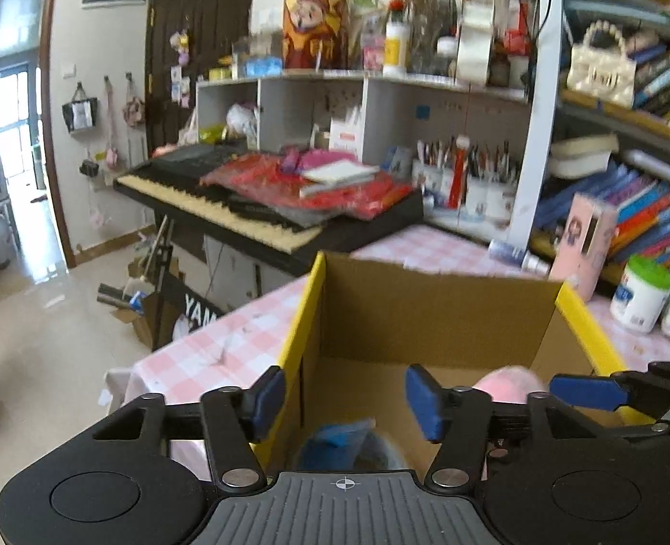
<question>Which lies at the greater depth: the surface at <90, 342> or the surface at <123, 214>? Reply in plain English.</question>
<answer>Of the surface at <90, 342> and the surface at <123, 214>, the more distant from the viewpoint is the surface at <123, 214>.</answer>
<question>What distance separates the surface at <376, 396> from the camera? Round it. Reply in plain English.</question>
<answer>Seen from the camera, the surface at <376, 396> lies at a depth of 0.3 m.</answer>
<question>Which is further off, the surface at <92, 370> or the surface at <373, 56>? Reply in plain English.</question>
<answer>Between the surface at <92, 370> and the surface at <373, 56>, the one lying at greater depth is the surface at <92, 370>.</answer>
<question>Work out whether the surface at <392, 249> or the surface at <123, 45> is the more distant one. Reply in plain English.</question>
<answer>Between the surface at <123, 45> and the surface at <392, 249>, the one that lies farther from the camera is the surface at <123, 45>.</answer>
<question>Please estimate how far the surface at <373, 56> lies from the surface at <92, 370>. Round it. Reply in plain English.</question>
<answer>Measured in 3D, the distance from the surface at <373, 56> to the surface at <92, 370> is 1.6 m.</answer>
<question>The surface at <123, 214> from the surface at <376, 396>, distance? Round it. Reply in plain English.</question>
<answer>Straight-line distance, the surface at <123, 214> to the surface at <376, 396>: 2.5 m.</answer>
